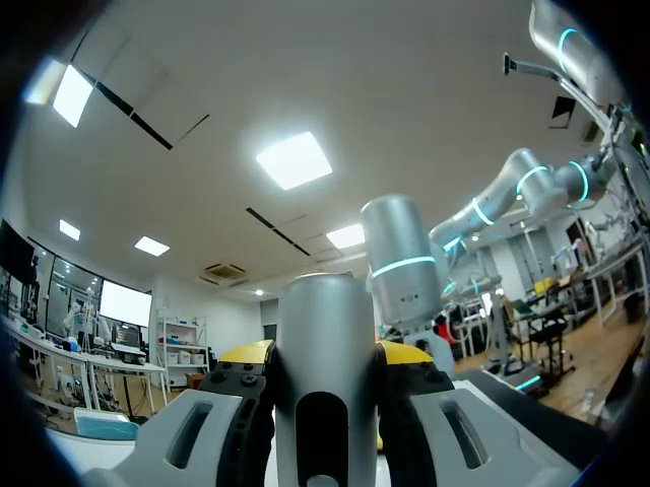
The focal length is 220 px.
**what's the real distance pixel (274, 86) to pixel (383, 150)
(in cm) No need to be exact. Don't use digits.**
one hundred twenty-six centimetres

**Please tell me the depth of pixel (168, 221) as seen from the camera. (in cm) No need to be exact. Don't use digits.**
two hundred forty centimetres

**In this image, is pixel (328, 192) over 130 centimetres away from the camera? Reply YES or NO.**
YES

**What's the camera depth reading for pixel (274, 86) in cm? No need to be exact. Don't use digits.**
one hundred twenty-six centimetres

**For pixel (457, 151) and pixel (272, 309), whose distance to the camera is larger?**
pixel (272, 309)

